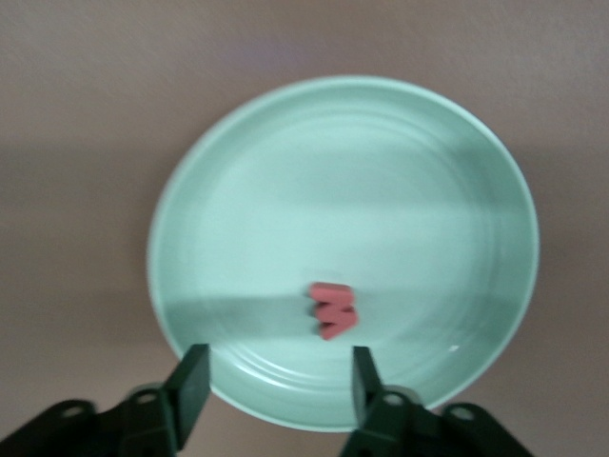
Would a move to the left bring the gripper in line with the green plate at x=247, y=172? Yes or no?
Yes.
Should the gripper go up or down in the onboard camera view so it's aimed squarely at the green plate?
Up.
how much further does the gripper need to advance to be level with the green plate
3 centimetres.
